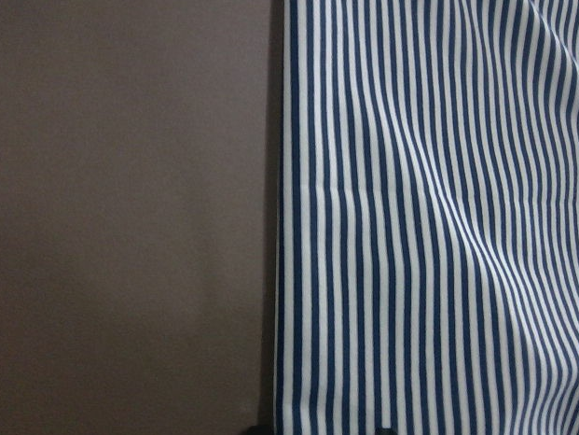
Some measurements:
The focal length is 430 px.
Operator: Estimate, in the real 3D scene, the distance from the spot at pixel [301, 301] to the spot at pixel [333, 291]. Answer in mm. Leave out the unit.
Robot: 13
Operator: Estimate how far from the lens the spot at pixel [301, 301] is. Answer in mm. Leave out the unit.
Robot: 160
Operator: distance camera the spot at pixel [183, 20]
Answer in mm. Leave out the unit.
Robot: 159
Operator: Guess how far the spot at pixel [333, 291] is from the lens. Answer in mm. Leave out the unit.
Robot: 164
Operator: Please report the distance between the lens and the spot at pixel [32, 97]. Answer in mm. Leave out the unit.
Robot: 139
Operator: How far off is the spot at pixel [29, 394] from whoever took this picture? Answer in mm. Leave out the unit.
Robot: 129
